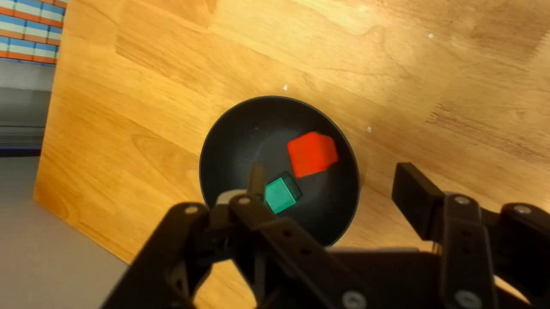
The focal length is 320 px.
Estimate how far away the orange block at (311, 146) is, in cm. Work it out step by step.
Real span ≈ 4.4 cm
Edge pixels: (308, 132), (318, 172)
Span in the image = √((318 − 308)² + (172 − 132)²) = 41 px
Depth = focal length × real span / span in the image = 320 × 4.4 / 41 = 34.3 cm
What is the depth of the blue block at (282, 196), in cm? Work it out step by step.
Real span ≈ 3.5 cm
Edge pixels: (273, 181), (289, 207)
Span in the image = √((289 − 273)² + (207 − 181)²) = 31 px
Depth = focal length × real span / span in the image = 320 × 3.5 / 31 = 36.1 cm
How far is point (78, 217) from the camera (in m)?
0.515
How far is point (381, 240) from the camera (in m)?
0.360
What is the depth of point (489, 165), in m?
0.312
